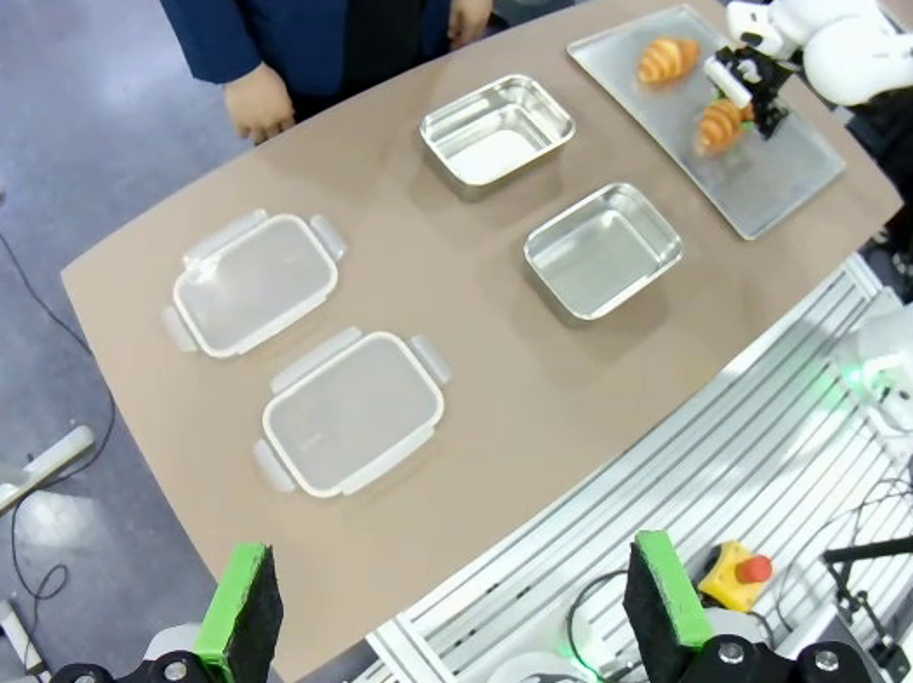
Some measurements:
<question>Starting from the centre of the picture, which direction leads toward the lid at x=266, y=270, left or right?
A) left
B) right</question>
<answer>A)</answer>
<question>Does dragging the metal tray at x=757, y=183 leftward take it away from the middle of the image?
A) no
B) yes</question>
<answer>A)</answer>
